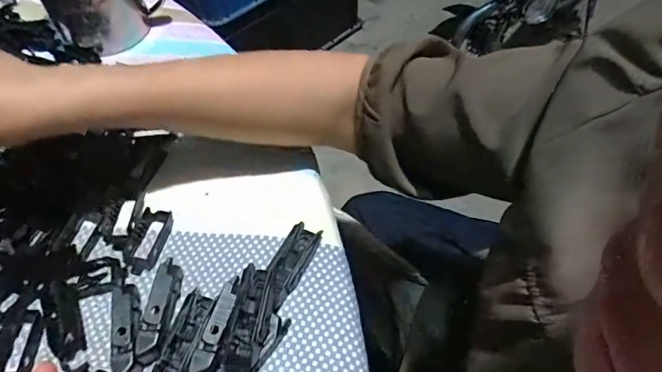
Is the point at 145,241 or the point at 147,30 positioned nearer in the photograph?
the point at 145,241

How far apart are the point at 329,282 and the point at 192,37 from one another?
305 mm

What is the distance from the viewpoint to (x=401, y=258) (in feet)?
1.89

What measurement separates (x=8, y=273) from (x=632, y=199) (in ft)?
1.28

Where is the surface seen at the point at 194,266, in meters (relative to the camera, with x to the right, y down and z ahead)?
(-0.100, 0.059, 0.333)

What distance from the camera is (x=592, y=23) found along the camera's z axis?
5.831 feet

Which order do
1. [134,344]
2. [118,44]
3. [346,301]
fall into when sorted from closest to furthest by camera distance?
[134,344]
[346,301]
[118,44]

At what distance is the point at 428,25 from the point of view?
6.520ft

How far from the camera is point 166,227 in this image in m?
0.35

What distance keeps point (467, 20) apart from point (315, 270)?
0.93 m

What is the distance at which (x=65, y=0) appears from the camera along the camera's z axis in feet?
1.36

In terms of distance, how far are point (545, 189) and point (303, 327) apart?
0.17 m

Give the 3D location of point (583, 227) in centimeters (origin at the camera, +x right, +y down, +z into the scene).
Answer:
(13.2, 2.2, 23.9)

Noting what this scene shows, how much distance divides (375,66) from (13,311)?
11.94 inches

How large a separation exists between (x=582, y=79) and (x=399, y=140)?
12.2 cm

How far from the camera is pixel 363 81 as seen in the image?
32.3 cm

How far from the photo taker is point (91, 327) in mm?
311

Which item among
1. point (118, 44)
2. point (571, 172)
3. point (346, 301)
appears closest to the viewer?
point (571, 172)

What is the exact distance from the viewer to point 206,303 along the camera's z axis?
314 mm

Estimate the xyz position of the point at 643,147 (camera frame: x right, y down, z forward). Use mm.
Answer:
(152, -19, 221)

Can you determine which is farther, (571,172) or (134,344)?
(134,344)

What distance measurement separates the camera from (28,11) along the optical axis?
48.7cm
